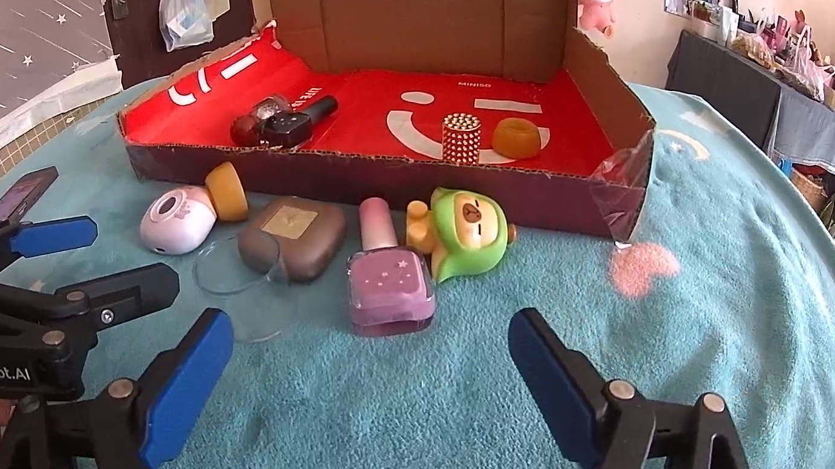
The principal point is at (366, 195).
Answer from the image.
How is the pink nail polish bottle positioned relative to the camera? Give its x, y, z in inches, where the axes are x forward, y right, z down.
(5.7, 0.4, 1.3)

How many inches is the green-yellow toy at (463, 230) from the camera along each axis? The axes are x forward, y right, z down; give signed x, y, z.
(6.1, 1.6, 0.3)

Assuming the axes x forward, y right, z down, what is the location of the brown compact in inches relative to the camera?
(7.1, -1.2, 0.4)

